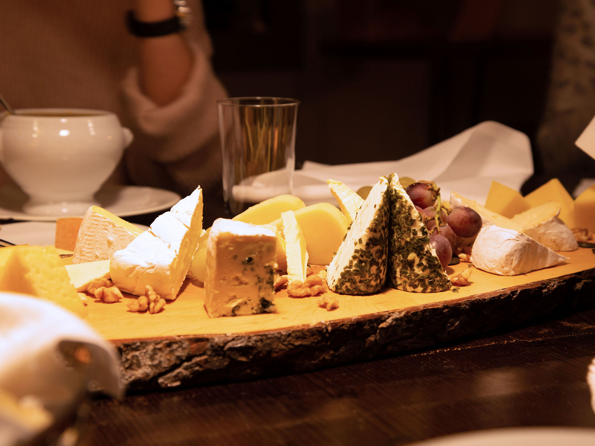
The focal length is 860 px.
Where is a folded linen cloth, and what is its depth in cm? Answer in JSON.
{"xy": [430, 163], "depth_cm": 99.1}
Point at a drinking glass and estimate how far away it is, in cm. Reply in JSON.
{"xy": [256, 149], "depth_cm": 79.9}
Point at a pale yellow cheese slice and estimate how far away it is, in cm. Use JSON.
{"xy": [320, 230], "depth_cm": 66.8}
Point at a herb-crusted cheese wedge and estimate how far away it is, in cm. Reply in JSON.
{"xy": [412, 247], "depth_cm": 61.7}
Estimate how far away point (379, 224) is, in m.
0.606
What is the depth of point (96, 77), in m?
1.188
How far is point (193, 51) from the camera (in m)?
1.164
